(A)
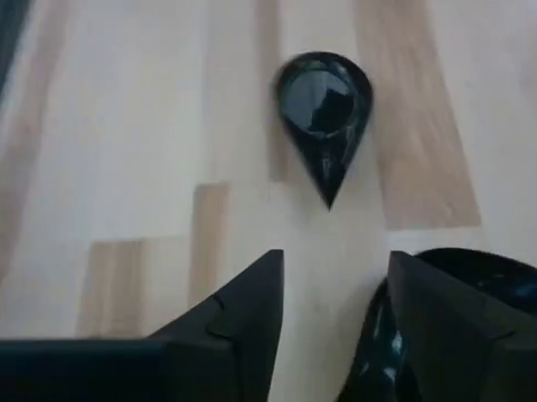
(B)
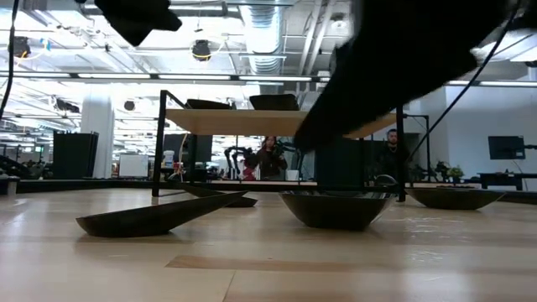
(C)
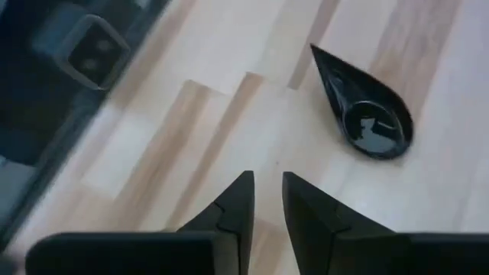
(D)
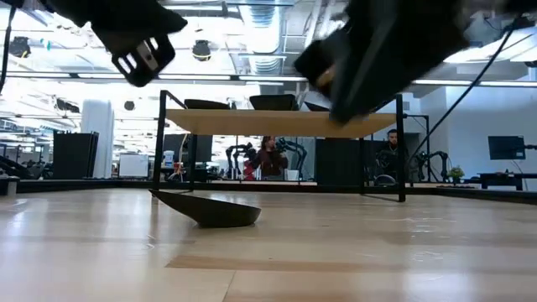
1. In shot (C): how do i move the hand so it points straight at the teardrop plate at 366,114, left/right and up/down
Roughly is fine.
8 cm right and 1 cm up
